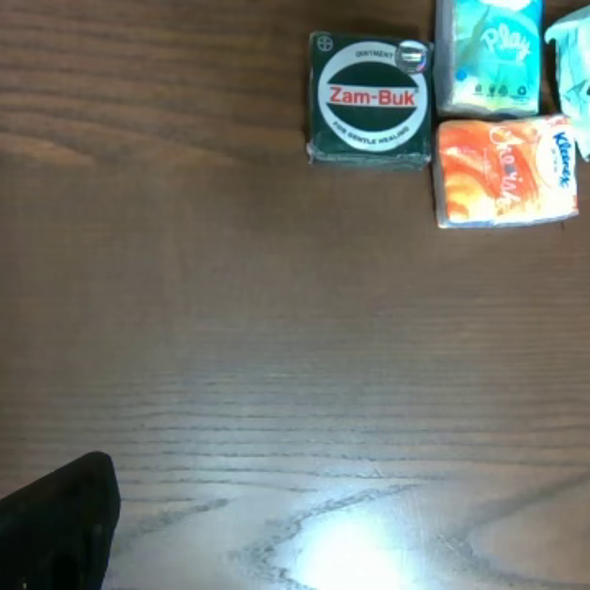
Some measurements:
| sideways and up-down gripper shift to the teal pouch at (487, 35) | Right by 5.8 cm, then up by 7.3 cm. |
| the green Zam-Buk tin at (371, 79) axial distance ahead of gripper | 22.0 cm. |
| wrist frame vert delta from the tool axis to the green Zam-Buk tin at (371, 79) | Up by 5.2 cm. |
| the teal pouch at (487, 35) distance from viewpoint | 26.8 cm. |
